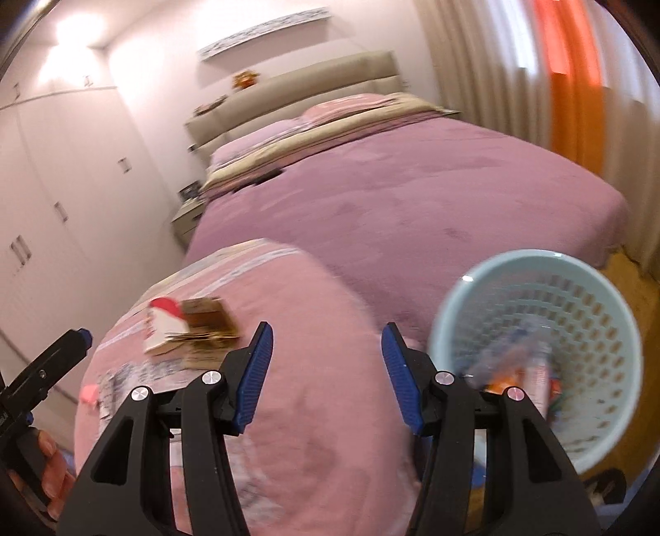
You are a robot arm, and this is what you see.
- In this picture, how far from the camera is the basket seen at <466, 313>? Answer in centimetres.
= 26
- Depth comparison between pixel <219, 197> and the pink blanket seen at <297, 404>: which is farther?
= pixel <219, 197>
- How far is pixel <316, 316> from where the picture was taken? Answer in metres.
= 0.26
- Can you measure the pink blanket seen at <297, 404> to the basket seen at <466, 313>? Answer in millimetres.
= 206
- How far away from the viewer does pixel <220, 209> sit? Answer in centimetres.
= 128
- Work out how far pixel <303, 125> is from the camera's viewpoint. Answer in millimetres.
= 1485
